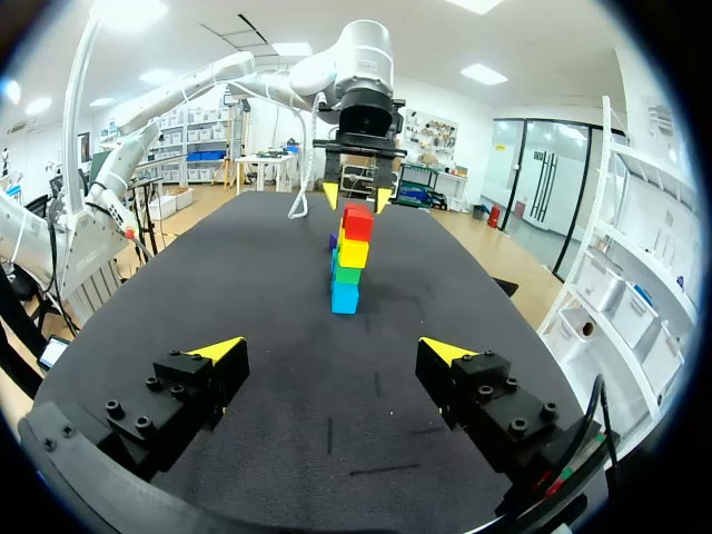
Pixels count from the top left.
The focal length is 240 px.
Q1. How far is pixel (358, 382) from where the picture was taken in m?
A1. 0.21 m

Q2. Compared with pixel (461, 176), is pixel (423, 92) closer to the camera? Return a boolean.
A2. true

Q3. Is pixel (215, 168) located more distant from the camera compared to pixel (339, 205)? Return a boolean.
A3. true

